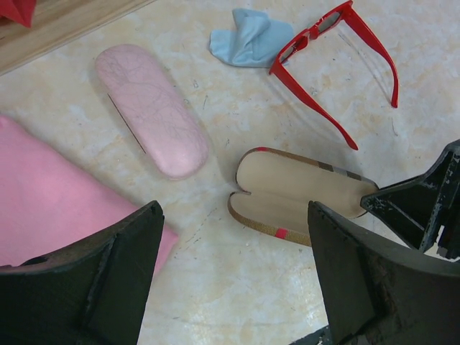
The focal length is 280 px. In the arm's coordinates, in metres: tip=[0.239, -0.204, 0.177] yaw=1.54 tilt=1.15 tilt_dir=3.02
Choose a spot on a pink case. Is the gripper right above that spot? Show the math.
Pink case: pixel (152, 109)
Going straight down, the gripper lands at: (207, 230)
Gap right in the picture ≈ -0.063 m
Gap up in the picture ≈ 0.116 m
Picture right, in the arm's axes = (cos(yaw), sin(yaw)) = (cos(1.54), sin(1.54)) = (0.031, 1.000)
Picture up, in the arm's axes = (-sin(yaw), cos(yaw)) = (-1.000, 0.031)
Move = gap right * picture right + gap up * picture up = -0.063 * (0.031, 1.000) + 0.116 * (-1.000, 0.031) = (-0.118, -0.059) m
Target = tip + move = (0.239, -0.204) + (-0.118, -0.059) = (0.121, -0.263) m
Distance to move = sqrt((-0.118)^2 + (-0.059)^2) = 0.132 m
Lined up (within 0.02 m)? 0.132 >= 0.02, so no
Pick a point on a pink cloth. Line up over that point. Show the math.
Pink cloth: pixel (53, 204)
Going straight down, the gripper lands at: (207, 230)
Gap right in the picture ≈ -0.145 m
Gap up in the picture ≈ 0.020 m
Picture right, in the arm's axes = (cos(yaw), sin(yaw)) = (cos(1.54), sin(1.54)) = (0.031, 1.000)
Picture up, in the arm's axes = (-sin(yaw), cos(yaw)) = (-1.000, 0.031)
Move = gap right * picture right + gap up * picture up = -0.145 * (0.031, 1.000) + 0.020 * (-1.000, 0.031) = (-0.024, -0.144) m
Target = tip + move = (0.239, -0.204) + (-0.024, -0.144) = (0.215, -0.348) m
Distance to move = sqrt((-0.024)^2 + (-0.144)^2) = 0.146 m
Already lined up (within 0.02 m)? 0.146 >= 0.02, so no
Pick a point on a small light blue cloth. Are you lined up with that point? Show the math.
Small light blue cloth: pixel (253, 46)
Going straight down, the gripper lands at: (207, 230)
Gap right in the picture ≈ 0.049 m
Gap up in the picture ≈ 0.226 m
Picture right, in the arm's axes = (cos(yaw), sin(yaw)) = (cos(1.54), sin(1.54)) = (0.031, 1.000)
Picture up, in the arm's axes = (-sin(yaw), cos(yaw)) = (-1.000, 0.031)
Move = gap right * picture right + gap up * picture up = 0.049 * (0.031, 1.000) + 0.226 * (-1.000, 0.031) = (-0.224, 0.056) m
Target = tip + move = (0.239, -0.204) + (-0.224, 0.056) = (0.015, -0.148) m
Distance to move = sqrt((-0.224)^2 + 0.056^2) = 0.231 m
Lined up (within 0.02 m)? 0.231 >= 0.02, so no
